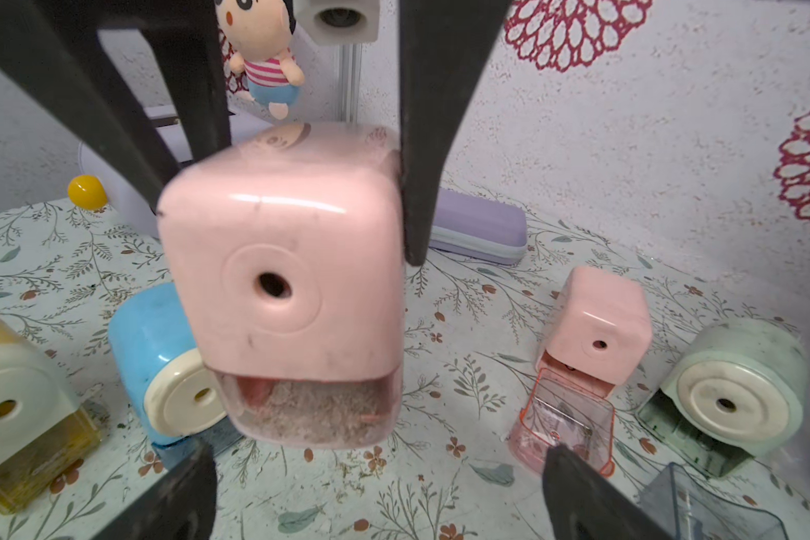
What about the pink pencil sharpener, within 4 centimeters of the jaw tips? No.
